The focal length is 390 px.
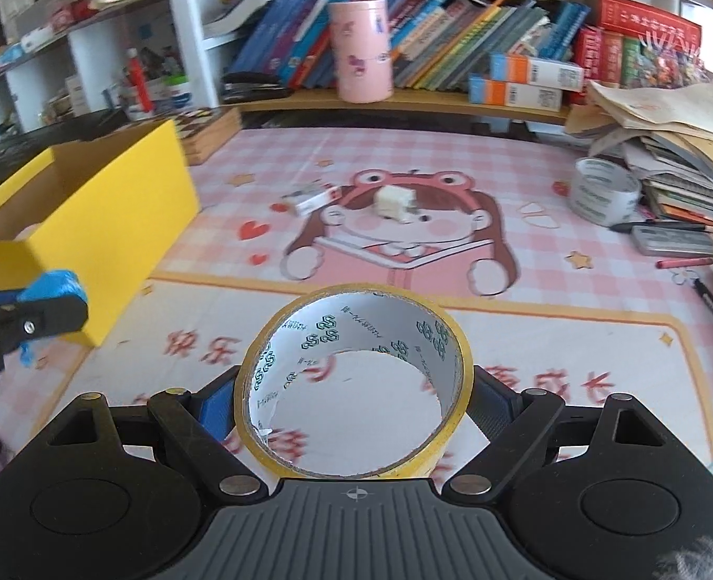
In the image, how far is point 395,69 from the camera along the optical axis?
57.6 cm

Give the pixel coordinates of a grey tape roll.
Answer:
(603, 191)

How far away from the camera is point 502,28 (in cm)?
47.9

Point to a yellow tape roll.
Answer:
(353, 380)

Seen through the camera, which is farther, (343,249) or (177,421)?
(343,249)

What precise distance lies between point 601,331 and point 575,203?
6.84 inches

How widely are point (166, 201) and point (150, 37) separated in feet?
2.68

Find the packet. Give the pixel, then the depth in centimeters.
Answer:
(57, 286), 15.9 centimeters

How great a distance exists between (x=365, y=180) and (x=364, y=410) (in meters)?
0.29

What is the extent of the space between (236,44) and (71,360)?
638 mm

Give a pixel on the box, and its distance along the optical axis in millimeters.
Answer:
[122, 223], 301 millimeters

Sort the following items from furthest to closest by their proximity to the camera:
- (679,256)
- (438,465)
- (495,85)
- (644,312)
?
(495,85)
(679,256)
(644,312)
(438,465)

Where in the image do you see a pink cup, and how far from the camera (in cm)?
(361, 52), 49.4 cm

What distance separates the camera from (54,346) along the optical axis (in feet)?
0.93

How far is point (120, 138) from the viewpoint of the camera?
1.198 ft

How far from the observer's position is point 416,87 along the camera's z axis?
0.58m

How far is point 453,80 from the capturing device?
557 mm

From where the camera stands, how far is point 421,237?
35.7cm

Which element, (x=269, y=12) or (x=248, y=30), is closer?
(x=269, y=12)

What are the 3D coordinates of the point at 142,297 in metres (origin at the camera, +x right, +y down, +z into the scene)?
(-0.197, 0.009, 0.324)

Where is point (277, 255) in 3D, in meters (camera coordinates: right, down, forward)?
(-0.072, -0.031, 0.351)

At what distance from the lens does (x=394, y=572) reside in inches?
1.57
